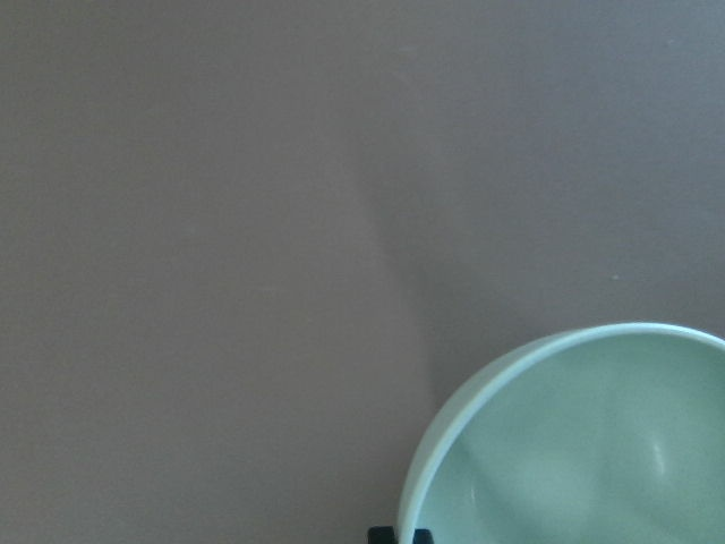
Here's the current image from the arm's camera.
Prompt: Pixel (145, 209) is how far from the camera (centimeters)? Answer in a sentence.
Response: Pixel (145, 209) sits 19.4 centimeters from the camera.

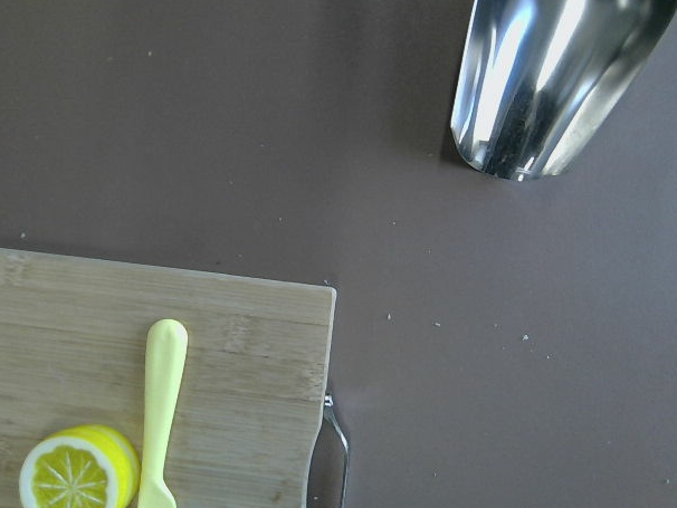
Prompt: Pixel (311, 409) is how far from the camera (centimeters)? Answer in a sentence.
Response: Pixel (311, 409) sits 30.0 centimeters from the camera.

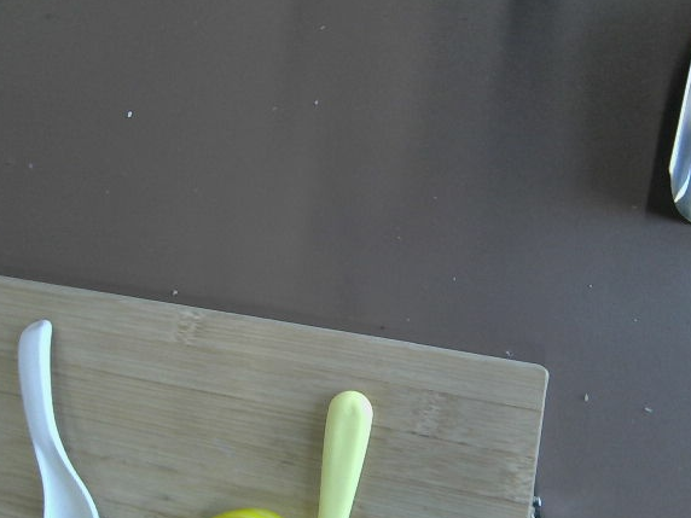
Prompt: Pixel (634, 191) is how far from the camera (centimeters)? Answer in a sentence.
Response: Pixel (634, 191) sits 27.9 centimeters from the camera.

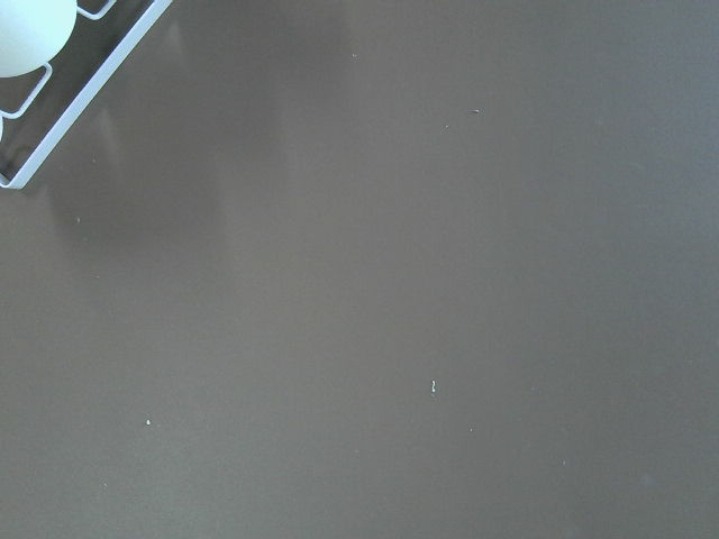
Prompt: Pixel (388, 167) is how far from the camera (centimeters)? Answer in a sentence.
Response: Pixel (388, 167) sits 36.9 centimeters from the camera.

